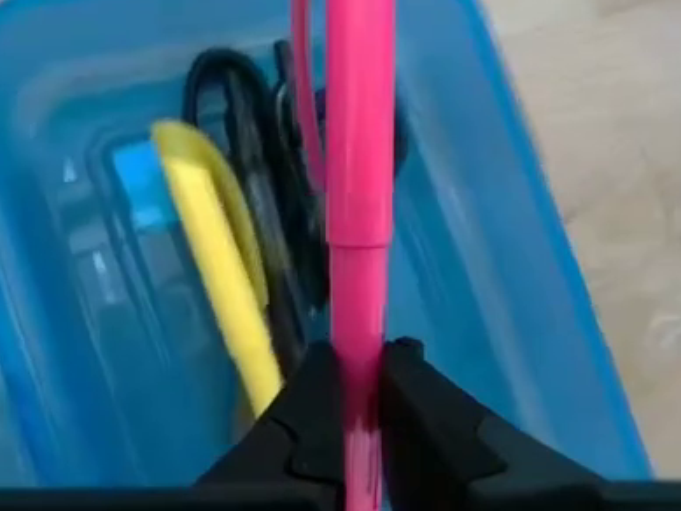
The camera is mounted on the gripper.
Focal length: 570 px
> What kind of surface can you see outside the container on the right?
A pale beige, wood-like surface
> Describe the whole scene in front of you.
My black gripper is holding a bright pink pen upright in the view, above a blue plastic container. Inside the container are a yellow pen-like object with a clip and some dark items, including a looped black one. A pale surface shows beyond the container's edge.
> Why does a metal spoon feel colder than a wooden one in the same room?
Metal conducts heat away from your hand faster than wood does.
> What's the distance to the spot at pixel 93,298 from the camera position?
159 millimeters
> is the camera less than 400 millimeters away from the spot at pixel 412,266
Yes or no?
Yes
> Please determine how far apart the spot at pixel 587,452 and the pink pen near 359,133 are.
154 millimeters
> farther from camera: the yellow marker near 216,265 or the pink pen near 359,133?
The yellow marker
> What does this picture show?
A black gripper holds a pink capped pen over a blue plastic bin with a yellow item and some black items inside.
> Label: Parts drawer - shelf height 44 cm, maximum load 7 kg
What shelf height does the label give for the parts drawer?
The label gives a shelf height of 44 cm.
